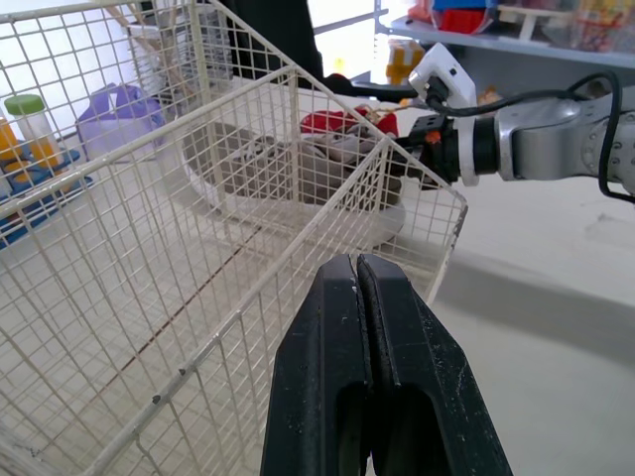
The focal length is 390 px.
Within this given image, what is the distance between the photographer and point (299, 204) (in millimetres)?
407

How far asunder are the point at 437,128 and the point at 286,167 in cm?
14.7

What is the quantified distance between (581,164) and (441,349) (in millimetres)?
312

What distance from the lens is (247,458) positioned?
0.237 meters

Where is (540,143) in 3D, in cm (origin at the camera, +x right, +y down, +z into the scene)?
(17.2, -7.2, 30.5)

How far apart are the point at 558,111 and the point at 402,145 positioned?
12.3 cm

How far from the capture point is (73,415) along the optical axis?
269mm

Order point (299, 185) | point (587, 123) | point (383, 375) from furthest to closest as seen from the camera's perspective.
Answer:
point (299, 185)
point (587, 123)
point (383, 375)

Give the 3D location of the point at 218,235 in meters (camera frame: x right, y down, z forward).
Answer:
(-0.109, 0.000, 0.419)

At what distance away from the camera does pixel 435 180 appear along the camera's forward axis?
298mm

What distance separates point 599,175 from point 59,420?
42.6cm

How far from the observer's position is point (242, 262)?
38.8cm

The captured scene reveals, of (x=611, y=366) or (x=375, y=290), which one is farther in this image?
(x=611, y=366)

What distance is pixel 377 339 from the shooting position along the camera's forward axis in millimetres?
67

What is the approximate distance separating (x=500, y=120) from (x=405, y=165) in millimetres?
86

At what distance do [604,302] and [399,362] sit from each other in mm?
393

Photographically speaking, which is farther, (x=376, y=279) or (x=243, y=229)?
(x=243, y=229)

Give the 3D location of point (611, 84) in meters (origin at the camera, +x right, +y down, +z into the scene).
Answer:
(0.208, -0.108, 0.279)

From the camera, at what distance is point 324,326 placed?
0.067 meters

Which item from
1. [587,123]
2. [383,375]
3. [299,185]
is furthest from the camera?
[299,185]

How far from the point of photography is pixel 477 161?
1.084 feet

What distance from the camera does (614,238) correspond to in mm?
438
